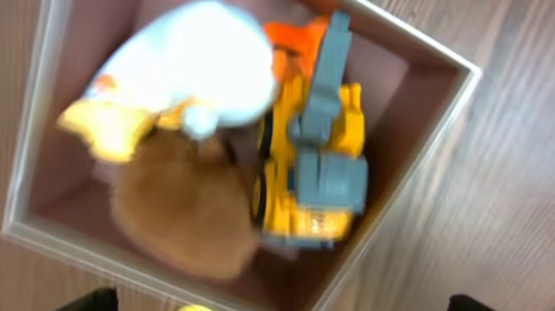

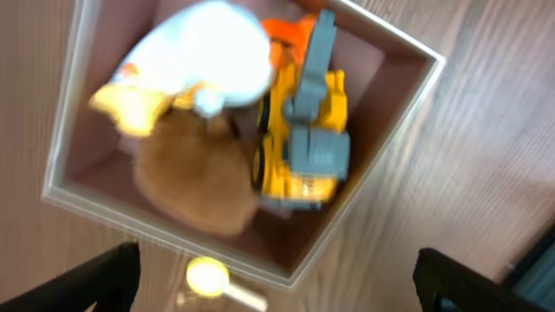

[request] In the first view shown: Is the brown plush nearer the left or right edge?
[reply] Left
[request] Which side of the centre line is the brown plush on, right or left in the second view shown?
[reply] Left
